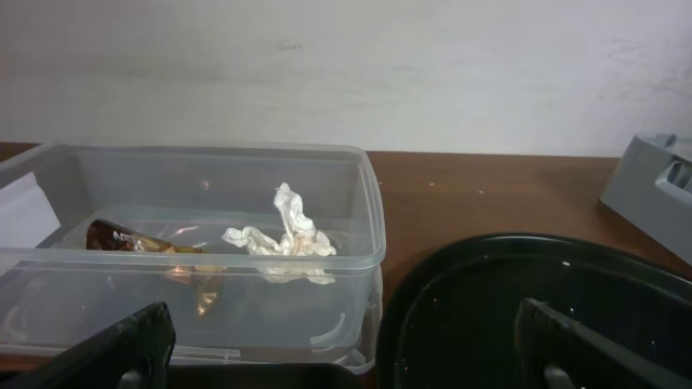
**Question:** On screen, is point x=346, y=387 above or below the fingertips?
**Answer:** below

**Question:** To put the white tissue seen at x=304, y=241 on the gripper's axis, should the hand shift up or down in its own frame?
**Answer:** down

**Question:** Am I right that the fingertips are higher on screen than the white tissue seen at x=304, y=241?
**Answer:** no

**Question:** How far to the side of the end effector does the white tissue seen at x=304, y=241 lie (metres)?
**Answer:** 0.039 m left

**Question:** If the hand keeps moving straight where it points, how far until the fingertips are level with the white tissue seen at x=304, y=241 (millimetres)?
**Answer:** 205 mm

